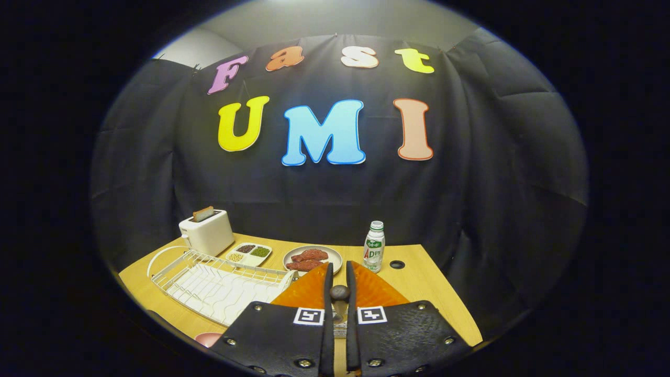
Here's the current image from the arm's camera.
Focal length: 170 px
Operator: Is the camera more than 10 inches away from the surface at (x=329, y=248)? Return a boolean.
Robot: True
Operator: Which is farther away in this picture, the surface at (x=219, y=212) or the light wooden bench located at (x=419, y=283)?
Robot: surface at (x=219, y=212)
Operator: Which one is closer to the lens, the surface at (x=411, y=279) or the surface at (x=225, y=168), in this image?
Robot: surface at (x=411, y=279)
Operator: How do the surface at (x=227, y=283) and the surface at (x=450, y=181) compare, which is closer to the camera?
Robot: surface at (x=227, y=283)
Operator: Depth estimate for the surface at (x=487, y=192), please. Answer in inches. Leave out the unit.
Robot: 20.7
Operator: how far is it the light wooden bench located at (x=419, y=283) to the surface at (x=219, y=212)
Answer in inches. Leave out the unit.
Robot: 31.5
